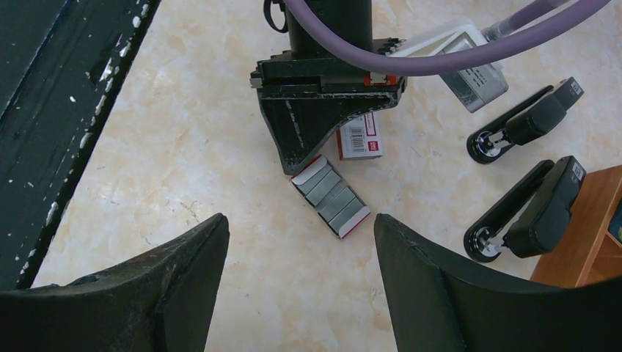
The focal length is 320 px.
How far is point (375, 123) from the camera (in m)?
0.31
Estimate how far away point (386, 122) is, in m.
0.33
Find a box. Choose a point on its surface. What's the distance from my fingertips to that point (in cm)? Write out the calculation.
Where the fingertips would meet: at (302, 222), depth ≈ 14.9 cm
Box: at (359, 143), depth ≈ 30.2 cm
Ahead = object depth − fingertip depth = 30.2 − 14.9 = 15.3 cm
Right of the fingertips ≈ 5.0 cm
Down from the fingertips ≈ -5.4 cm
Straight-line distance = √(ahead² + right² + down²) = √(15.3² + 5.0² + (-5.4)²) = 17.0 cm
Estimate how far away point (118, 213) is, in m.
0.26
